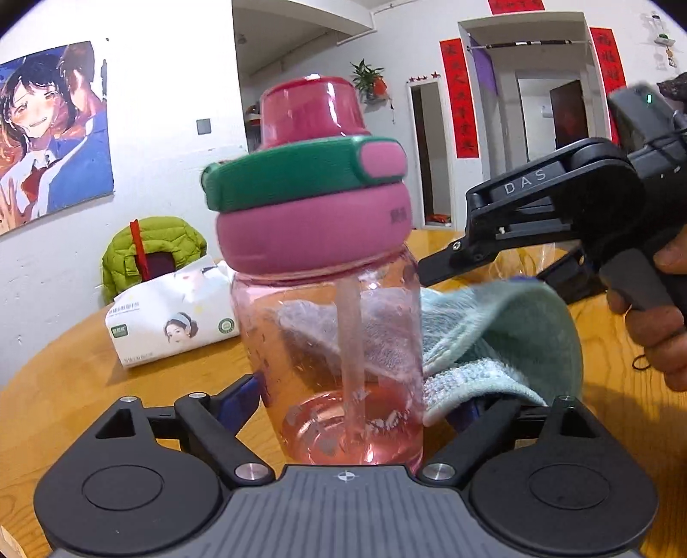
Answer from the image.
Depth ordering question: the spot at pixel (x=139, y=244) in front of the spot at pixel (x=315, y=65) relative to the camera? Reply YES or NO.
YES
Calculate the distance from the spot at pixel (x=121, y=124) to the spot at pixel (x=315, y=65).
Just about 247.0 centimetres.
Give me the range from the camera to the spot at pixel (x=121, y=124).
I'd say 106.8 centimetres.
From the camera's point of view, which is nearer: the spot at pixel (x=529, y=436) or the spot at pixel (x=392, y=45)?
Pretty sure it's the spot at pixel (x=529, y=436).
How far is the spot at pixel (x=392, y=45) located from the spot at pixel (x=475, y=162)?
It's about 135.9 centimetres.
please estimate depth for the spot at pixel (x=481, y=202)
Maybe 12.8 centimetres.
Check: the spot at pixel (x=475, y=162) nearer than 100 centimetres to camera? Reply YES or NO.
NO
